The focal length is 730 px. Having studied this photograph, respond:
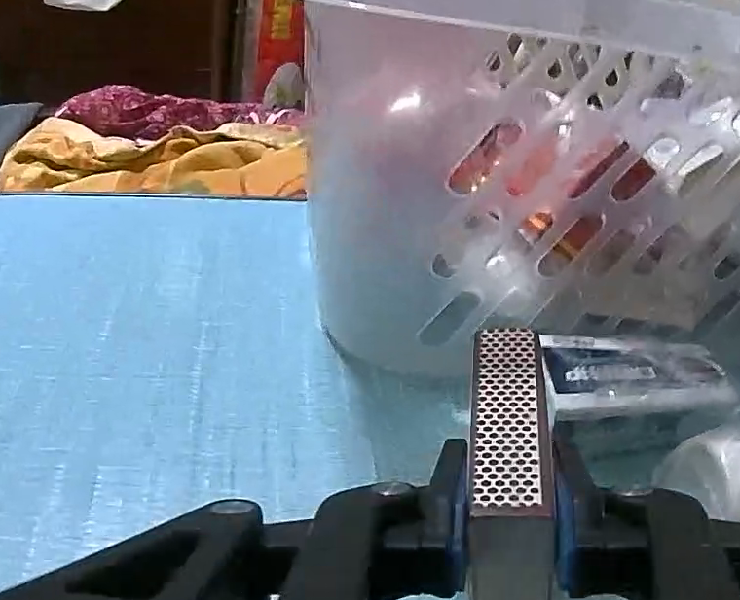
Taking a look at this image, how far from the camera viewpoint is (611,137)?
0.192 m

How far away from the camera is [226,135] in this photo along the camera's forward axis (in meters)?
1.137

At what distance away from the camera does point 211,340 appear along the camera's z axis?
246 millimetres

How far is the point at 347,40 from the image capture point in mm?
181

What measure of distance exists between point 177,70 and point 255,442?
2305mm

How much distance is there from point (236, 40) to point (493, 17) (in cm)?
246.2

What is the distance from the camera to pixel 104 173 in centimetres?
104.9

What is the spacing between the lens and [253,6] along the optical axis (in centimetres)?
236.5

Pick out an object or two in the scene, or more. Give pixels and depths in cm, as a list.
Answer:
- small box (506, 467): 12.8 cm
- blue table (69, 340): 23.6 cm
- packet (629, 379): 19.5 cm
- basket (605, 185): 20.2 cm

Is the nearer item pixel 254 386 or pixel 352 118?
pixel 352 118

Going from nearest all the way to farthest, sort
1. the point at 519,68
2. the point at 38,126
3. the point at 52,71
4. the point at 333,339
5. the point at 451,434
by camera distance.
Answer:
the point at 519,68 < the point at 451,434 < the point at 333,339 < the point at 38,126 < the point at 52,71

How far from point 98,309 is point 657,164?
0.648 feet

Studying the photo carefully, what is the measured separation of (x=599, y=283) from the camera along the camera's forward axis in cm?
22.5

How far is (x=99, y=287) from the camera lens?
0.877 feet

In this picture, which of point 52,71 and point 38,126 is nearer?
point 38,126

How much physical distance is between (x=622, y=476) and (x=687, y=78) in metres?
0.115

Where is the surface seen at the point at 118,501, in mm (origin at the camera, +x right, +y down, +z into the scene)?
(-68, 52, 178)

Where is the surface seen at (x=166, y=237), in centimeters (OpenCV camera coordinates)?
(-8.9, -2.6, 30.5)
